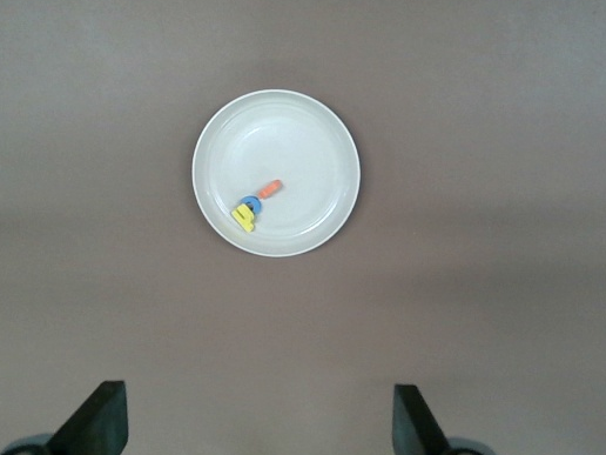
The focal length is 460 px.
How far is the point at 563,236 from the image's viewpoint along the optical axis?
0.574m

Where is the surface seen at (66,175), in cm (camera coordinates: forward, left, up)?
(56.6, 29.9, 6.5)

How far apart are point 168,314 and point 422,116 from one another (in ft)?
1.356

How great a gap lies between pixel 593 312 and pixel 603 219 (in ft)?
0.409

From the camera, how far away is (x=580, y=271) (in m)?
0.584

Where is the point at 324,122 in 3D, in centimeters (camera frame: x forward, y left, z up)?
(53.3, -2.5, 12.2)

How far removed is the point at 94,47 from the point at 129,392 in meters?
0.461

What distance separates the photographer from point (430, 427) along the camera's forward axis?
0.119 meters

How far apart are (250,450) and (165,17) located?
59.3 cm

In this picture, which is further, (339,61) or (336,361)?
(336,361)

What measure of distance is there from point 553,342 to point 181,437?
0.538m

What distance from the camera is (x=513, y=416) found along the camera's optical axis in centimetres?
63.6

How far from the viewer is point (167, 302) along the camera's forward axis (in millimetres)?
606

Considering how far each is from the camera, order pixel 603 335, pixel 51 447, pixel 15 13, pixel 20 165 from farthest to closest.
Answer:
pixel 603 335 → pixel 20 165 → pixel 15 13 → pixel 51 447

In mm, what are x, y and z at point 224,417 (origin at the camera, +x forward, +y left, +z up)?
(648, 112, -273)

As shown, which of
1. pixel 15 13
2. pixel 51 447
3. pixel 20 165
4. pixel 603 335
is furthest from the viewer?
pixel 603 335

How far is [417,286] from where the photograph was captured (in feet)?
1.944

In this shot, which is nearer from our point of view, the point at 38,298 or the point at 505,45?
the point at 505,45

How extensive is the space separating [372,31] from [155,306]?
0.441 meters

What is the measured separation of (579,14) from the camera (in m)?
0.514

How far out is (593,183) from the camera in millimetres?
558

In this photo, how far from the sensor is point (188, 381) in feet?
2.082

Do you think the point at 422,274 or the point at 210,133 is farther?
the point at 422,274
